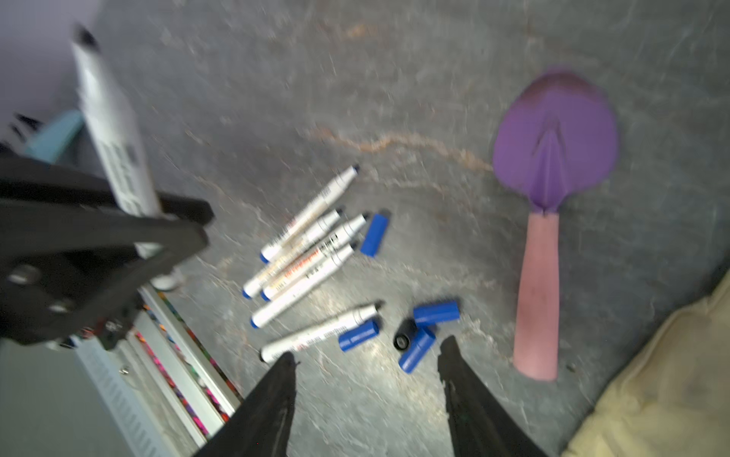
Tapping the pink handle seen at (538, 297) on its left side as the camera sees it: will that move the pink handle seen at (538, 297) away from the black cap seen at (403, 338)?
yes
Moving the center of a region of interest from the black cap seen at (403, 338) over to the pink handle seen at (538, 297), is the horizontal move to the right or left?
right
